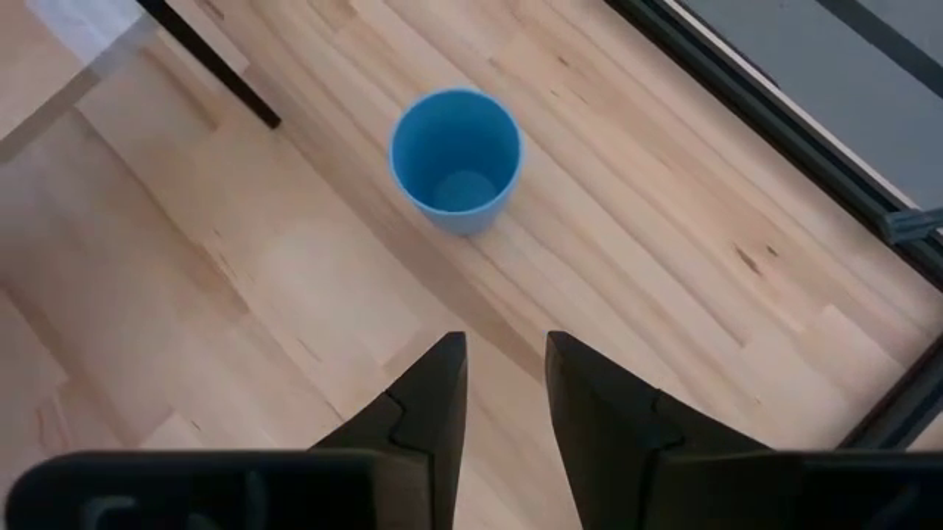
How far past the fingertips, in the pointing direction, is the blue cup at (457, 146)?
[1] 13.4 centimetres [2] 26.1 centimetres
[2] 26.1 centimetres
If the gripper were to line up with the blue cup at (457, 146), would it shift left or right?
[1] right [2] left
[2] left
